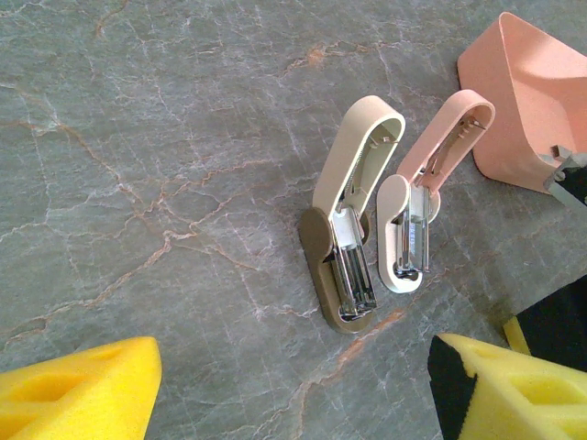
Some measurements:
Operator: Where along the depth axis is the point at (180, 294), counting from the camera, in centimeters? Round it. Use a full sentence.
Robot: In camera coordinates, the point at (180, 294) has a depth of 15 centimeters.
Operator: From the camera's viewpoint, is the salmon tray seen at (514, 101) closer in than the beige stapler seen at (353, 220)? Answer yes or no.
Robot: No
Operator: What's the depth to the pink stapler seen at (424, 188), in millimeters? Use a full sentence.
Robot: The distance between the lens and the pink stapler seen at (424, 188) is 213 millimeters.
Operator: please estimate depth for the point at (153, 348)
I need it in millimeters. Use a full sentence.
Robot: Measured from the camera, the point at (153, 348) is 93 millimeters away.
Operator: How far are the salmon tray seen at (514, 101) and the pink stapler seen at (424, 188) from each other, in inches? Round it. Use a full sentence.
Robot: A straight line from the salmon tray seen at (514, 101) to the pink stapler seen at (424, 188) would be 4 inches long.
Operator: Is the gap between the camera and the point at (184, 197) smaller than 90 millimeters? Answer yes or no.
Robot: No
